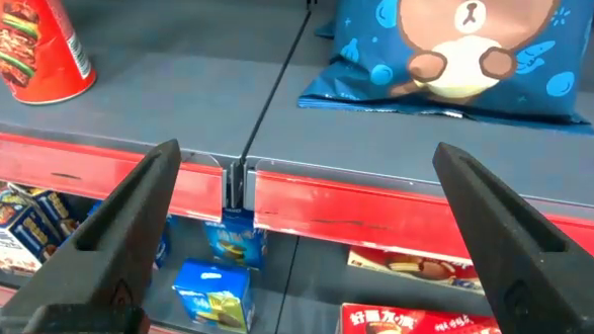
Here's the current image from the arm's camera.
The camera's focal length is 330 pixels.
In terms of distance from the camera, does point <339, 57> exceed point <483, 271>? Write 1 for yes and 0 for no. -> 1
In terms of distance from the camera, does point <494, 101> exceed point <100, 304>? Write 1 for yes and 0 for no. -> 1
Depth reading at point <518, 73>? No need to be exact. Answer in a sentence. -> It's 21 cm away.
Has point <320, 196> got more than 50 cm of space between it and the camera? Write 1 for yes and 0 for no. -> 0
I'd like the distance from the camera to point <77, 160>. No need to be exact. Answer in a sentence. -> It's 24 cm away.
